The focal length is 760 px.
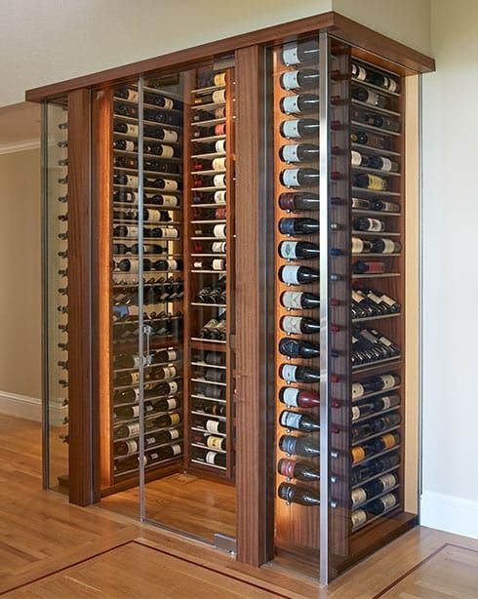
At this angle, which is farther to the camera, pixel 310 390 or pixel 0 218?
pixel 0 218

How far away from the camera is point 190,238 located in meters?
4.00

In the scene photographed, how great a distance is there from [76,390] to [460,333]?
7.51 feet

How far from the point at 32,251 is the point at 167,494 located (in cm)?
359

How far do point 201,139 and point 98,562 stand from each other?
2.19 m

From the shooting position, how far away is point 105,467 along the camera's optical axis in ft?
15.1

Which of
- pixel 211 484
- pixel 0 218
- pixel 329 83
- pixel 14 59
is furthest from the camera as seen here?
pixel 0 218

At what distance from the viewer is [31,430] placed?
261 inches

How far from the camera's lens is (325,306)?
11.4 ft

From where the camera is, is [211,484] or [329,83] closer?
[329,83]

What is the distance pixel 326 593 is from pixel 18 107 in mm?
3662

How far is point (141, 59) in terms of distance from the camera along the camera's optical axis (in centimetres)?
412

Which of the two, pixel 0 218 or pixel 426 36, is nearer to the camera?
pixel 426 36

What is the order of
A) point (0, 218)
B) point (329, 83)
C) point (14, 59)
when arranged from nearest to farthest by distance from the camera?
1. point (329, 83)
2. point (14, 59)
3. point (0, 218)

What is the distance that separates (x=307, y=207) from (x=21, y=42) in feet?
8.36

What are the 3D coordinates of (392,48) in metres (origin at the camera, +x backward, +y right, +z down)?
(-3.68, 0.75, -1.22)

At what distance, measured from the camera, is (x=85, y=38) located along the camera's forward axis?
446 cm

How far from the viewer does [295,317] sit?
3.60 m

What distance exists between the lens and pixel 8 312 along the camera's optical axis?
7340mm

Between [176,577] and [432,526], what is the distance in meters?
1.47

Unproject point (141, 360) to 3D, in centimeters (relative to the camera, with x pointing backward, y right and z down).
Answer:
(-429, -55, 34)

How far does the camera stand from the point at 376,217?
12.8 ft

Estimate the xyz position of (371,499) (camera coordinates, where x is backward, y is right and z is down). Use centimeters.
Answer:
(-391, 68, 103)
